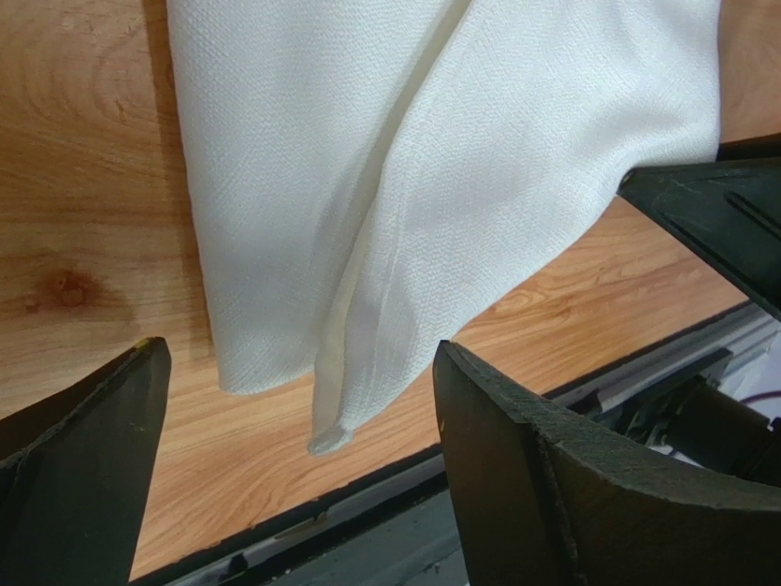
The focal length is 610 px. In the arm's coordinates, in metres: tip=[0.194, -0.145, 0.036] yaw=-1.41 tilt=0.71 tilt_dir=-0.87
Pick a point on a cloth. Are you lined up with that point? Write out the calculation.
Cloth: at (433, 82)
Going straight down, the gripper lands at: (248, 310)
Error right in the image ≈ 0.061 m
Error up in the image ≈ 0.053 m
Image right, in the arm's axes = (cos(yaw), sin(yaw)) = (cos(-1.41), sin(-1.41)) = (0.160, -0.987)
Image up, in the arm's axes = (-sin(yaw), cos(yaw)) = (0.987, 0.160)
Move = error right × image right + error up × image up = 0.061 × (0.160, -0.987) + 0.053 × (0.987, 0.160) = (0.062, -0.052) m
New position = tip + move = (0.194, -0.145) + (0.062, -0.052) = (0.256, -0.197) m
Length of the move = √(0.062² + (-0.052)²) = 0.081 m
Lined up (within 0.02 m)? 0.081 ≥ 0.02, so no
